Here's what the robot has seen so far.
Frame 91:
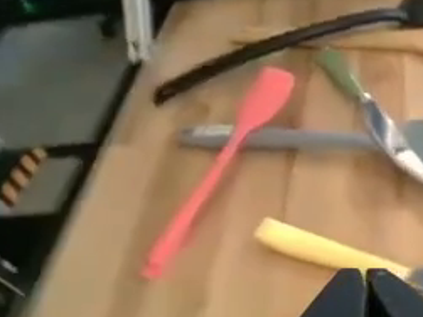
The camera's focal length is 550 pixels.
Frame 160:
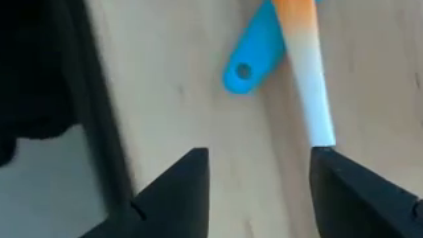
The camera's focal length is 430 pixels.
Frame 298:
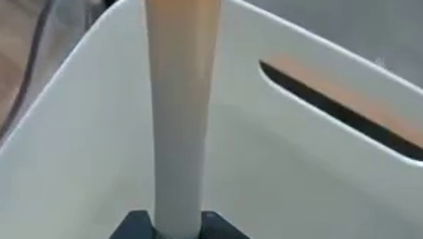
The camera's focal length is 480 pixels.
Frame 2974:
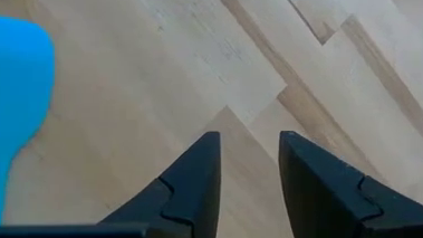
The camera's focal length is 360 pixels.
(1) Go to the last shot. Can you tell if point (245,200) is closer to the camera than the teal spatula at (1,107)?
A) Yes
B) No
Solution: B
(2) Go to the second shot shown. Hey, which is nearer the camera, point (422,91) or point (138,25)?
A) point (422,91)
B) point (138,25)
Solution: A
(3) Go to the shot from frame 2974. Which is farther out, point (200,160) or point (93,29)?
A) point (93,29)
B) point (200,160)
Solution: A
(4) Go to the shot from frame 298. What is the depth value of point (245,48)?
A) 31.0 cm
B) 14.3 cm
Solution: B
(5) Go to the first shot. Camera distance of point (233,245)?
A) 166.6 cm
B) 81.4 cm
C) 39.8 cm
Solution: C
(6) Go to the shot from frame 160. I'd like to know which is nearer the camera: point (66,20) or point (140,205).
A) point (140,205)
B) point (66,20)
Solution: A
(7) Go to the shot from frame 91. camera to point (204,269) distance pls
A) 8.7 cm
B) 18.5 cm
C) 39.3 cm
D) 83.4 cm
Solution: C
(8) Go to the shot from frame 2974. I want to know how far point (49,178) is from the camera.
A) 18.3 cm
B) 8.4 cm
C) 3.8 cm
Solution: A
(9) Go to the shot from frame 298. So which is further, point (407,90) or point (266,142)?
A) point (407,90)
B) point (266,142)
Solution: B
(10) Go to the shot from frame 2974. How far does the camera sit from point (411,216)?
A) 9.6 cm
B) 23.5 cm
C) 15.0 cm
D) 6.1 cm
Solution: D
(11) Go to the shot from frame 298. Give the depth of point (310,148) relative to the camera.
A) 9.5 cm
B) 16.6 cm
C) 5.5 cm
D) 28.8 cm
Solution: B
